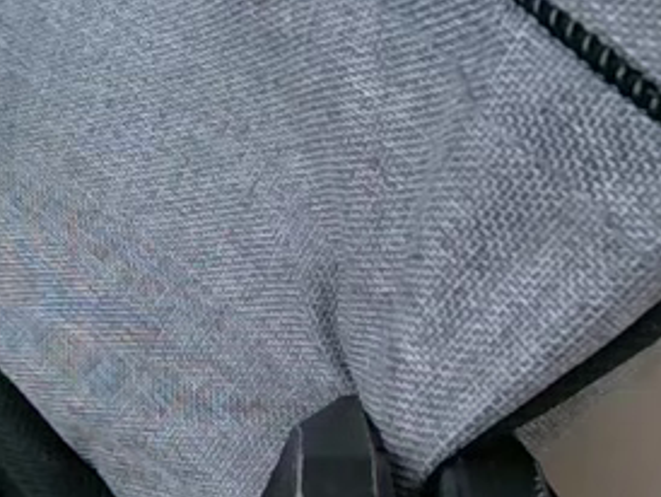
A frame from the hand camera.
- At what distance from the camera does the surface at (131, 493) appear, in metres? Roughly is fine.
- ~0.12 meters.
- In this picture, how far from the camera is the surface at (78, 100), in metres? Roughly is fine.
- ~0.12 meters.
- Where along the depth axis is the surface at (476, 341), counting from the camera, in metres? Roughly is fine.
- ~0.08 meters.
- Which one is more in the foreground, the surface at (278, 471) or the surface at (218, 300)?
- The surface at (278, 471).
